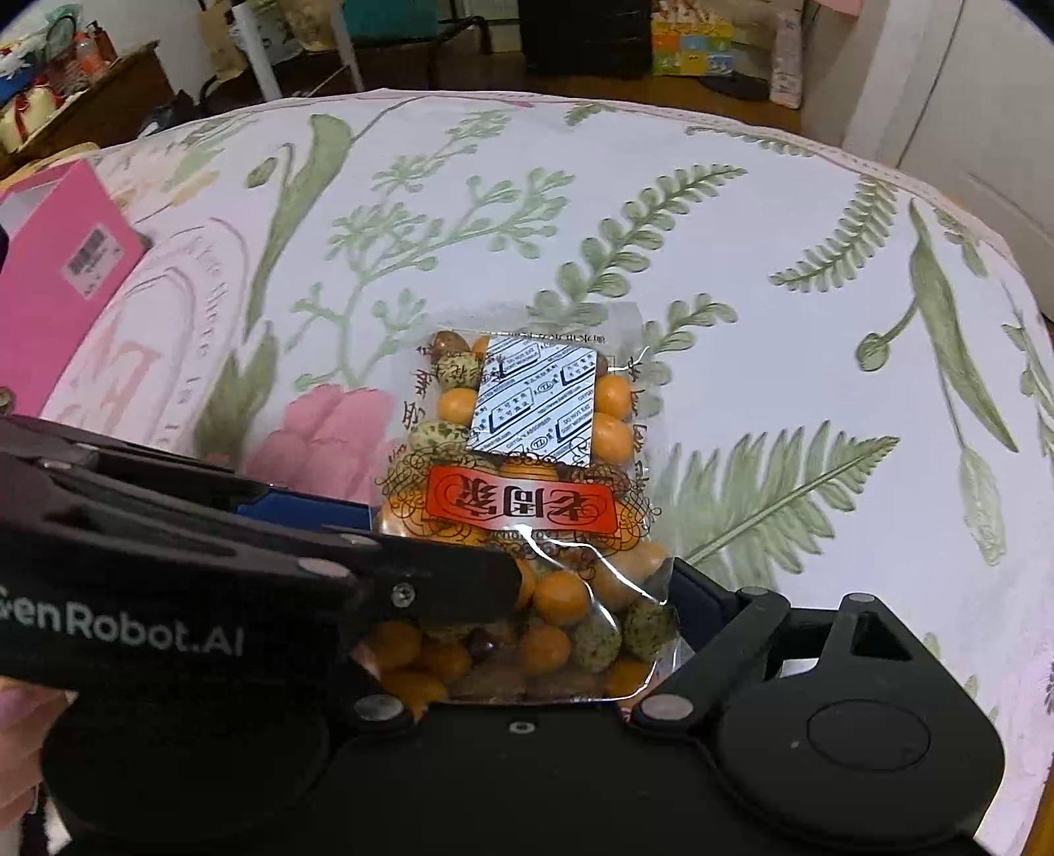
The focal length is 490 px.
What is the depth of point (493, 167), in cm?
25.8
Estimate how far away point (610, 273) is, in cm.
21.3
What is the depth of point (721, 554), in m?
0.159
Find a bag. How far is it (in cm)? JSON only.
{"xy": [525, 455], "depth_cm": 14.4}
